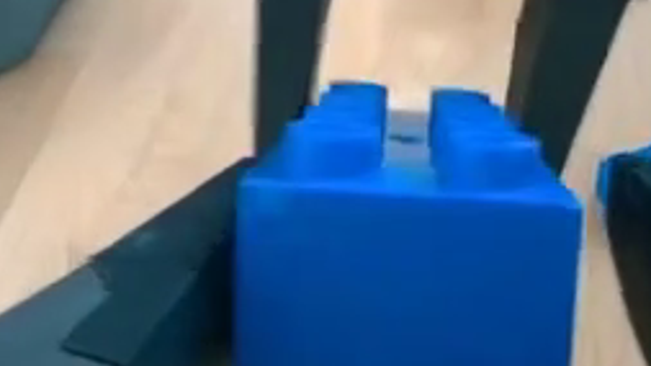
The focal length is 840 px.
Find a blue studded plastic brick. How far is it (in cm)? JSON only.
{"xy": [407, 233], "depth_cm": 7.9}
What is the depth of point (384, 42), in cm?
39.0
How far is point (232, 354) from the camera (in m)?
0.084
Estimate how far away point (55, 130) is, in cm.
37.5
